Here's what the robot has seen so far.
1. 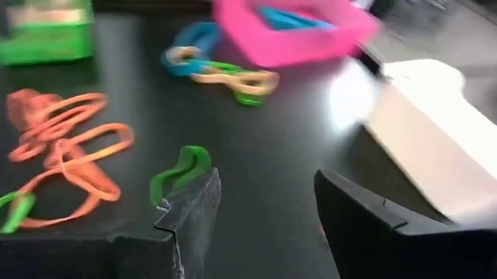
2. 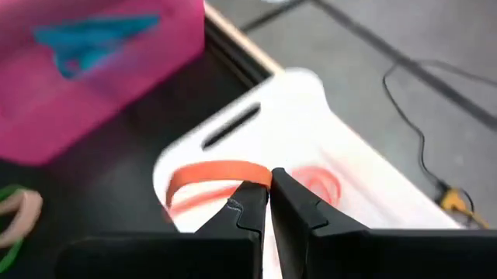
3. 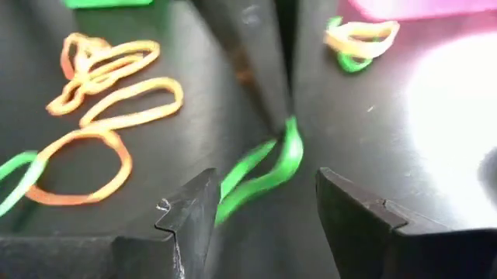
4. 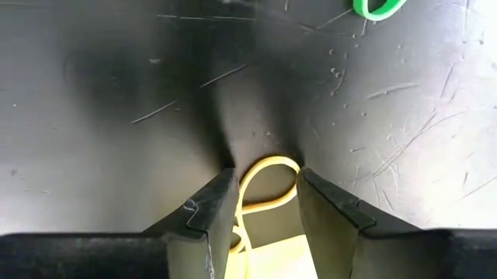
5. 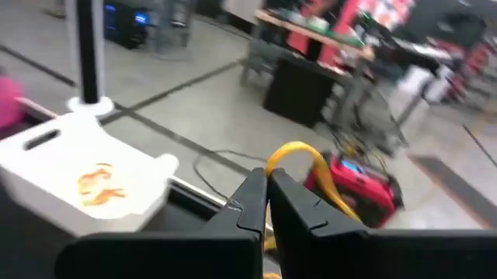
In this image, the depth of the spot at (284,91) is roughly 2.520 meters.
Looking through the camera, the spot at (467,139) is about 3.623 meters away.
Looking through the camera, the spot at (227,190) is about 1.608 meters away.
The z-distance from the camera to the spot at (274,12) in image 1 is 0.498 meters.
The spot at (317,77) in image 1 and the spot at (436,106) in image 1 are 0.184 meters apart.
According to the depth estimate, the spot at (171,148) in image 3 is 0.179 meters from the camera.
